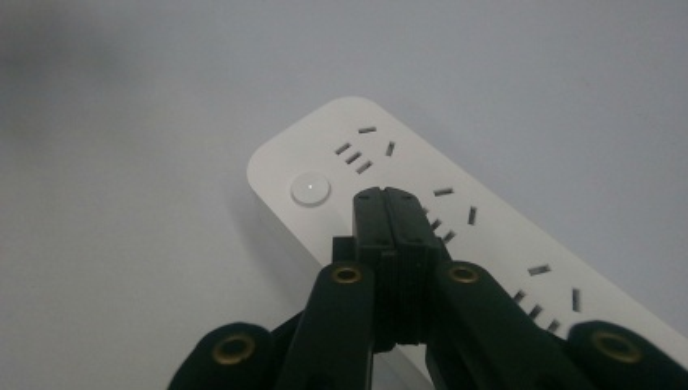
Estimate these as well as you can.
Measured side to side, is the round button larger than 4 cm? No.
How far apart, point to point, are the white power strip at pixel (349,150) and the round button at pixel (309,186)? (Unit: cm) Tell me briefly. Roughly 2.4 cm.
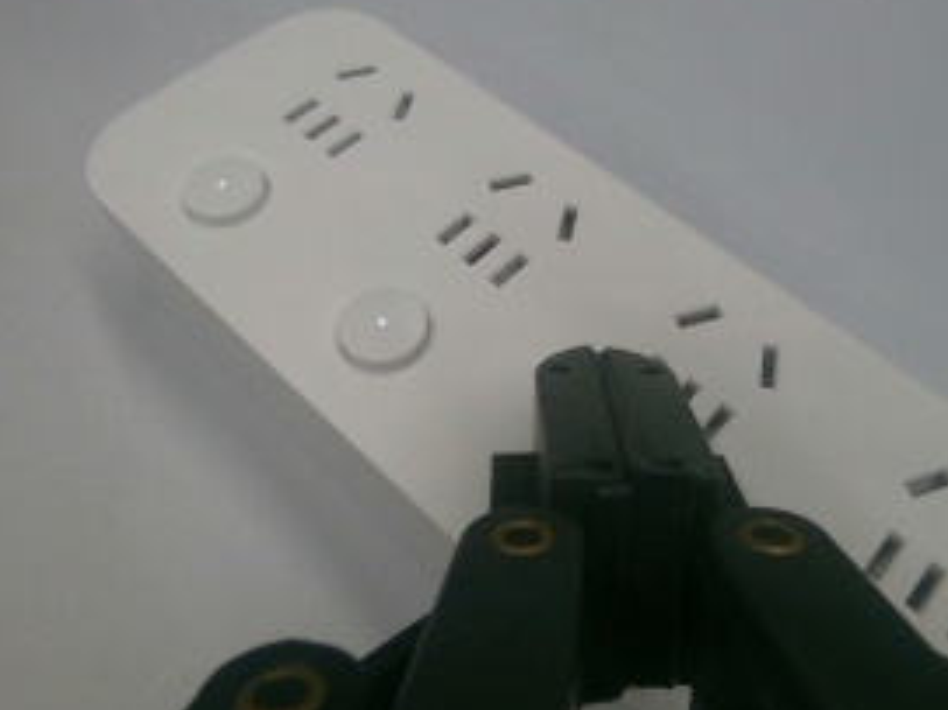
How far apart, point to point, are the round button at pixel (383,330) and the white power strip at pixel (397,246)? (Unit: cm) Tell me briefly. Roughly 1.8 cm.
